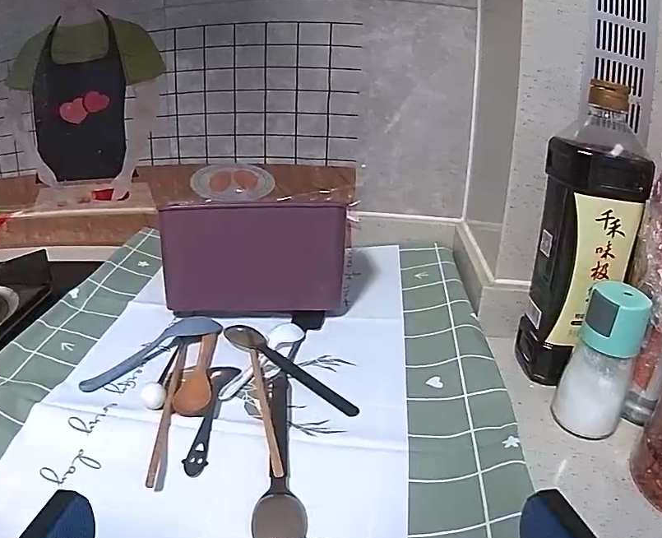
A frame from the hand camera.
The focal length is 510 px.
What distance is the purple holder box near (253, 261) from the camera at?
1. 488 millimeters
2. 105 millimeters
3. 49 millimeters
4. 227 millimeters
1. 488 millimeters
So how far is the spot at pixel (189, 368) from the purple holder box near (253, 261)?
1. 123 millimeters
2. 264 millimeters
3. 568 millimeters
1. 123 millimeters
Nearer to camera: the spot at pixel (285, 21), or the spot at pixel (384, 496)?
1. the spot at pixel (384, 496)
2. the spot at pixel (285, 21)
1. the spot at pixel (384, 496)
Estimate how far from the lens the spot at pixel (128, 487) is.
1. 292 millimeters
2. 71 millimeters
3. 35 millimeters
4. 144 millimeters
1. 292 millimeters
Which is closer to the camera if you compare the spot at pixel (189, 368) and the spot at pixel (339, 482)?
1. the spot at pixel (339, 482)
2. the spot at pixel (189, 368)
1. the spot at pixel (339, 482)
please estimate depth for the spot at pixel (647, 104)
1. 193 millimeters
2. 403 millimeters
3. 93 millimeters
2. 403 millimeters
How far does the camera sit from the spot at pixel (225, 483)?
1. 660 millimeters
2. 302 millimeters
3. 1441 millimeters
2. 302 millimeters
Kindly provide the distance between the spot at pixel (225, 483) and the spot at pixel (128, 487).
1. 15 millimeters
2. 24 millimeters
3. 40 millimeters
4. 67 millimeters
4. 67 millimeters
